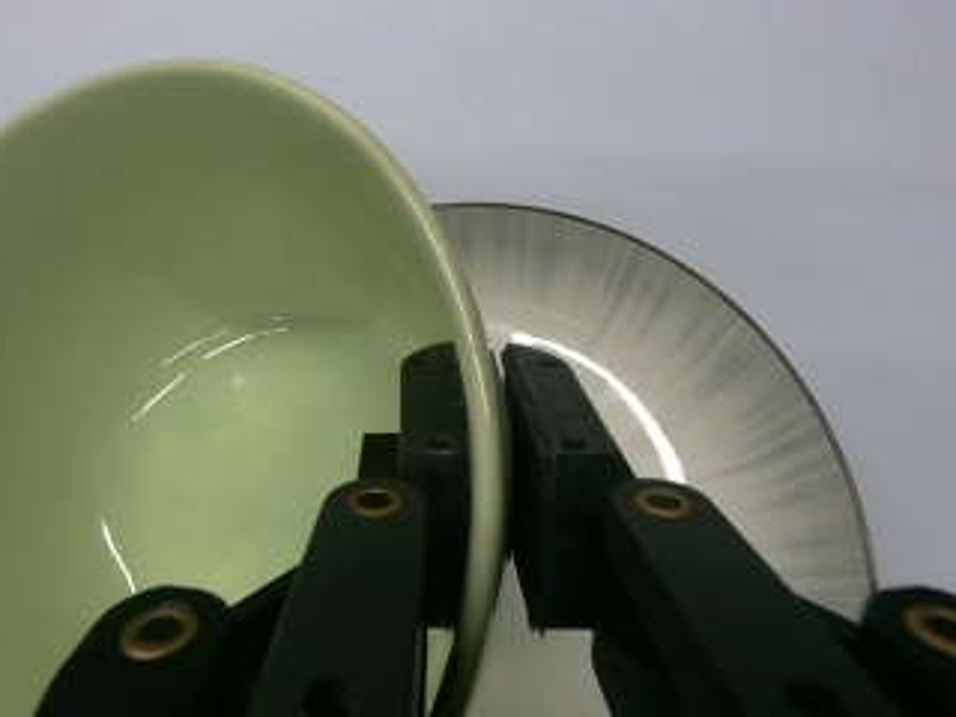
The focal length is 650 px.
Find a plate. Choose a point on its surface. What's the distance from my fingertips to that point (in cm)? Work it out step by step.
Where the fingertips would meet: at (474, 396), depth ≈ 11.2 cm
Plate: at (694, 386), depth ≈ 16.3 cm
Forward = object depth − fingertip depth = 16.3 − 11.2 = 5.1 cm
Right of the fingertips ≈ 6.0 cm
Down from the fingertips ≈ 0.1 cm
Distance = √(forward² + right² + down²) = √(5.1² + 6.0² + 0.1²) = 7.9 cm
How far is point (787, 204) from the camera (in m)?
0.20
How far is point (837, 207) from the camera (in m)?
0.19
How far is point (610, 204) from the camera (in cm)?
20.9
